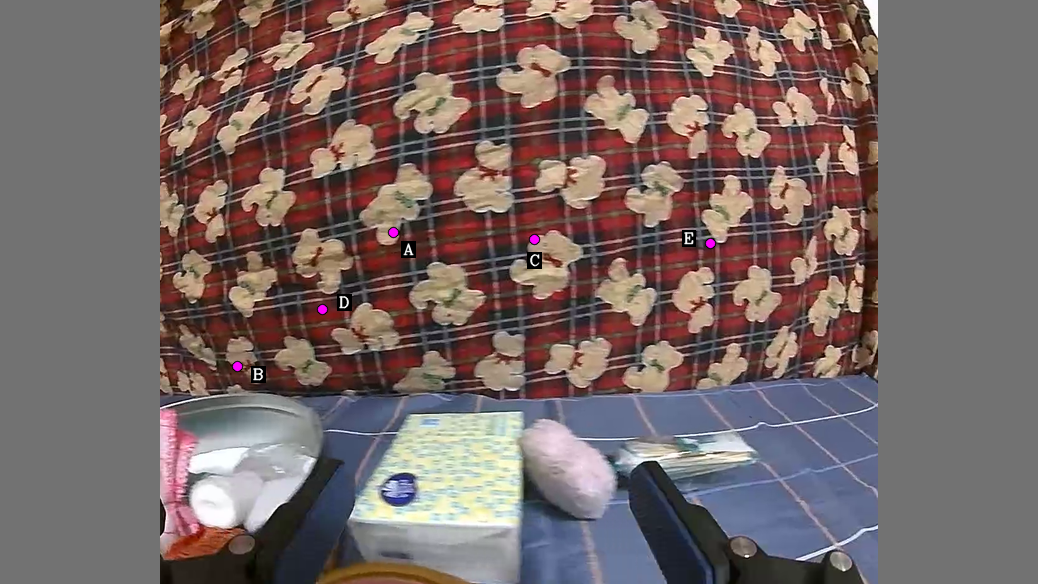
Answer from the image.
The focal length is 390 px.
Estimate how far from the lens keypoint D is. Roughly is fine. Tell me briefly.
The camera is 399 millimeters from keypoint D.
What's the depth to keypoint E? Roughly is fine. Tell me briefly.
That's 428 millimeters.
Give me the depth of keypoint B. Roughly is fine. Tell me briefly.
Estimated at 415 millimeters.
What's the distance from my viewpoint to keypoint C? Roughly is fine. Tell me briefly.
That's 405 millimeters.
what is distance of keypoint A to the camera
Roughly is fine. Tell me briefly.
Roughly 387 millimeters.
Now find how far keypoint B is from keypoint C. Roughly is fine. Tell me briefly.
Somewhere around 420 millimeters.
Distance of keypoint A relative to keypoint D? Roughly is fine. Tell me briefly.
Close to 122 millimeters.
